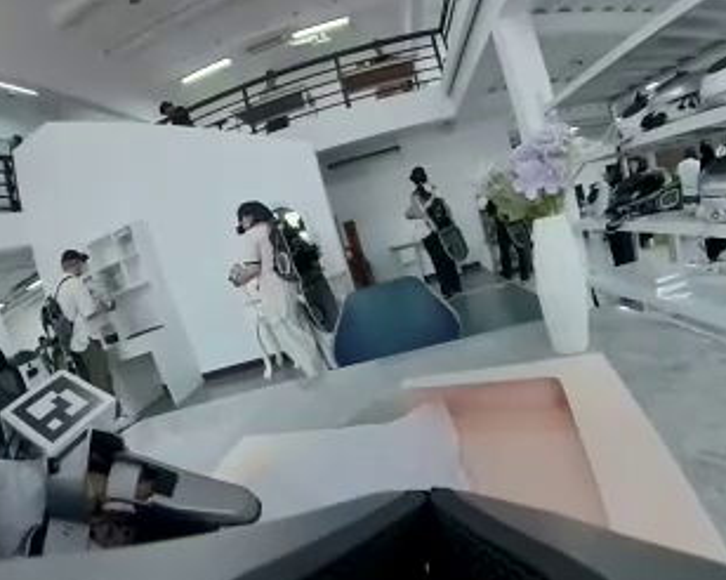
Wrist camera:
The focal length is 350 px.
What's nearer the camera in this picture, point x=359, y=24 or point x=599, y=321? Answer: point x=599, y=321
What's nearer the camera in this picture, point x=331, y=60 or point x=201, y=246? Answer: point x=201, y=246
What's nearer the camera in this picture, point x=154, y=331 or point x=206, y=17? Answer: point x=154, y=331
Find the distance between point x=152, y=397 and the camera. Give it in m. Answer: 3.86 meters
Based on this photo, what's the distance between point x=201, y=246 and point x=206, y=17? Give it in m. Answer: 5.06 meters
